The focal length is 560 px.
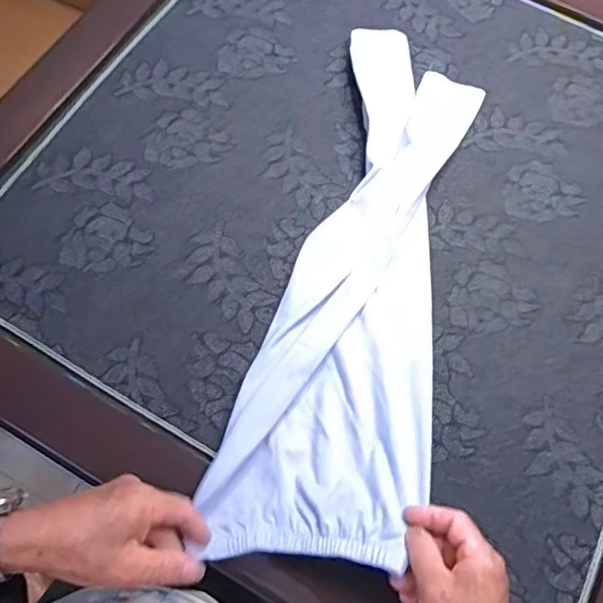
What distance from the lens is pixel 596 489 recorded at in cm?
58.7

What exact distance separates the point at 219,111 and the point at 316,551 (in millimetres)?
550

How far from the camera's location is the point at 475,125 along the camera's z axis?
751mm

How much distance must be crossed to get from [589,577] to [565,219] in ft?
1.343

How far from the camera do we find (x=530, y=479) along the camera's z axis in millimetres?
585

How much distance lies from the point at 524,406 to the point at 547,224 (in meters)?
0.236

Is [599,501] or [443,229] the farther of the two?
[443,229]

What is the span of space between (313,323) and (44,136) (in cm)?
42.6

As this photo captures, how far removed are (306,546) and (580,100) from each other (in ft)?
2.253

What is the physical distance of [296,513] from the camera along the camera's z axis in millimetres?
545

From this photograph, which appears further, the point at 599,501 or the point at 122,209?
the point at 122,209

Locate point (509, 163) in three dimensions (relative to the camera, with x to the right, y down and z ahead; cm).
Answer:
(27.3, -18.1, 73.0)

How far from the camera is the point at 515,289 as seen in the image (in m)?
0.666

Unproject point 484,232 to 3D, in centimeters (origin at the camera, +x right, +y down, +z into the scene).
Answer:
(22.7, -8.6, 69.2)

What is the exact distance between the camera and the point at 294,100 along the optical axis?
75.3 cm

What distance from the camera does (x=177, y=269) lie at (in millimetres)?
658

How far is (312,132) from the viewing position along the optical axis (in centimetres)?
73.4

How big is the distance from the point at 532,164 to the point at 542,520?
17.17 inches

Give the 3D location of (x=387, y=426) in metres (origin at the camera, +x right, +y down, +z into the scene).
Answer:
(0.088, 0.126, 0.565)

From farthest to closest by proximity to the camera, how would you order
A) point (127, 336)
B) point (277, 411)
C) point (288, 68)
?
point (288, 68) → point (127, 336) → point (277, 411)

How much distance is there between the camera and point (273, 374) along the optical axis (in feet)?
1.871

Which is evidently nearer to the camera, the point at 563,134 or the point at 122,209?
the point at 122,209

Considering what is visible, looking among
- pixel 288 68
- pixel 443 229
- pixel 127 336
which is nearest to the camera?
pixel 127 336
